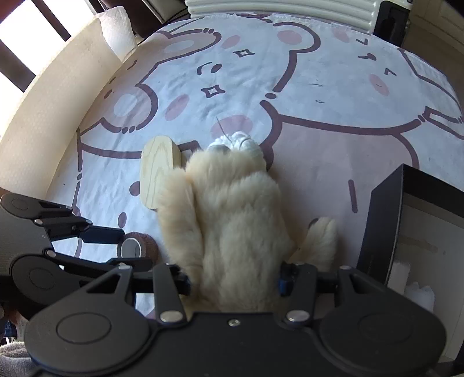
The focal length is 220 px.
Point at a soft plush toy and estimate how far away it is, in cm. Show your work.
Pixel: (232, 212)
Edge pixels: (187, 161), (278, 288)
Apparent size = sqrt((278 - 187)**2 + (288 - 161)**2) = 156 px
True size ~ 8.2 cm
Depth = focal length * true size / apparent size = 220 * 8.2 / 156 = 11.6 cm
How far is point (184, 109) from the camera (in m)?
0.277
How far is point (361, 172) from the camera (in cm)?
20.7
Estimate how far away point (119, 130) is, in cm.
29.6
